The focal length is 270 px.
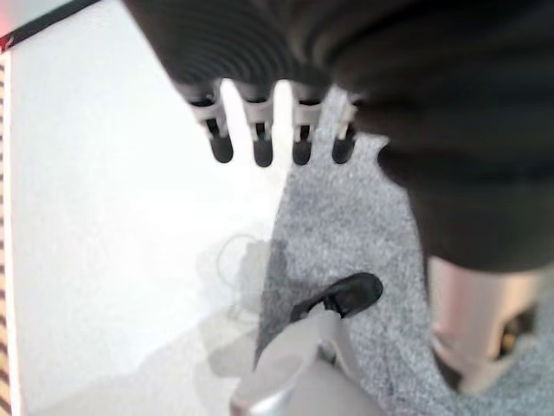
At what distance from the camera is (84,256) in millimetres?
647

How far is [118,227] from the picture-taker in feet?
2.138

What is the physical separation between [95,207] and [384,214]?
2.289 ft

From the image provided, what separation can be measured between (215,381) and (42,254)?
1.743 feet

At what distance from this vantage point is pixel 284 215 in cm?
61.3

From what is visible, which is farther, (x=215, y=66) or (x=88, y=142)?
(x=88, y=142)

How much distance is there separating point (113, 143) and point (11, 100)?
1.330ft

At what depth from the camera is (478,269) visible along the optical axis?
0.256 feet

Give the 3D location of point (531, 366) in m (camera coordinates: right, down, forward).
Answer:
(0.482, 0.276, 0.509)

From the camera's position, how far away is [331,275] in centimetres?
57.8

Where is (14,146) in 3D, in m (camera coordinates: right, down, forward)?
(-0.757, -0.219, 0.746)

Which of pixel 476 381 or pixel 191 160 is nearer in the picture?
pixel 476 381

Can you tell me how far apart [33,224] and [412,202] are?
91.3cm

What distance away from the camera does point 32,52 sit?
0.814 metres

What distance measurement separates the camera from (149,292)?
61.2 cm

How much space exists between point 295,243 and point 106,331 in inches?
18.54

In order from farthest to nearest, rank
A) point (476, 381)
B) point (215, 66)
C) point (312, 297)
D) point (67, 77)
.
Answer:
point (67, 77), point (312, 297), point (476, 381), point (215, 66)

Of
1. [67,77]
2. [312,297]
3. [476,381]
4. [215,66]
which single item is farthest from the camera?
[67,77]

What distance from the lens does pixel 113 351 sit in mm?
597

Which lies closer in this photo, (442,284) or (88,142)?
(442,284)

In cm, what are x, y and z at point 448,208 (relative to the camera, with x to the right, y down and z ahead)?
(4.0, -0.4, 6.5)

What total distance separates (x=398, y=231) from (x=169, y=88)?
0.686m

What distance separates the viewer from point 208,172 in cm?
65.3
